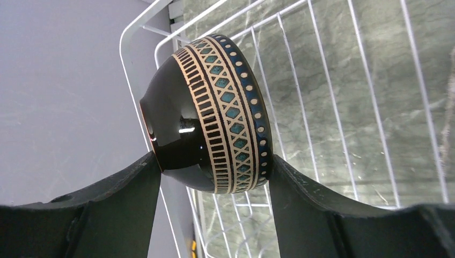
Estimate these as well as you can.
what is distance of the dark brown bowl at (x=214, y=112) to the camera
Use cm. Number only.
11.3
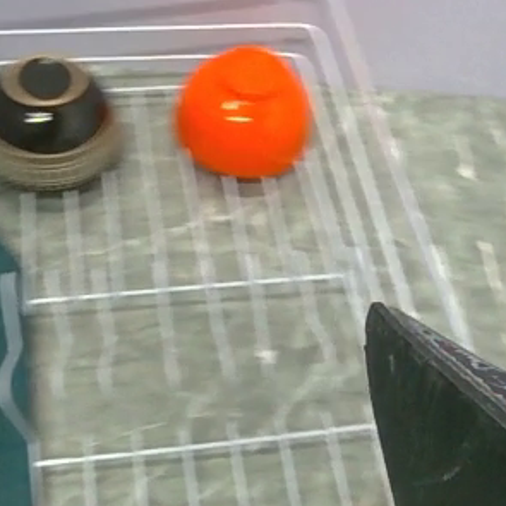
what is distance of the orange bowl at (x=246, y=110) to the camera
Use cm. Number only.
53.7
